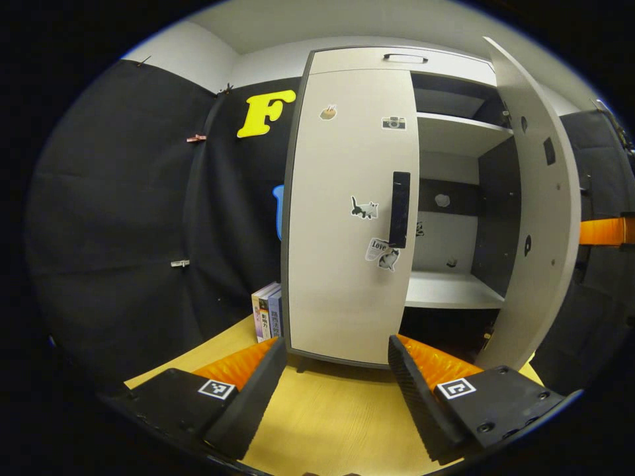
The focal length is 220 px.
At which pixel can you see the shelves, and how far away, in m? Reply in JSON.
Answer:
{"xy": [454, 290], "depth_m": 0.433}

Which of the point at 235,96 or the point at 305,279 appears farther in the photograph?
the point at 235,96

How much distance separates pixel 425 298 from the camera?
0.392 m

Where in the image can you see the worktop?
[331,423]

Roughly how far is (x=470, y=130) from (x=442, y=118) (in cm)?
8.9

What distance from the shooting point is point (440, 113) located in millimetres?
498

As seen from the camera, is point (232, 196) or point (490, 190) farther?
point (232, 196)

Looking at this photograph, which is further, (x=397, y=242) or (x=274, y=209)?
(x=274, y=209)

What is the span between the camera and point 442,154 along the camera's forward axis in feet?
1.872

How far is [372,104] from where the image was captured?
35.2 cm

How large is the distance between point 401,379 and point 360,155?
39.8 centimetres

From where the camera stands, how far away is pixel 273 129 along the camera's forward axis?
2.759ft

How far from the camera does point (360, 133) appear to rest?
0.369 m

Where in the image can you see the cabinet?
(404, 59)

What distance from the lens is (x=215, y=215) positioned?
953mm

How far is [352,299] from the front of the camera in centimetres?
41.1

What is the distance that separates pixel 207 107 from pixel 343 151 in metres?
1.077

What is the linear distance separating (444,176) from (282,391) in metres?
0.897

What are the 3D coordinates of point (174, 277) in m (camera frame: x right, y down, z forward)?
(-0.732, 0.218, 0.879)

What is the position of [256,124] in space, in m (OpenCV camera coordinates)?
(-0.308, -0.618, 0.857)
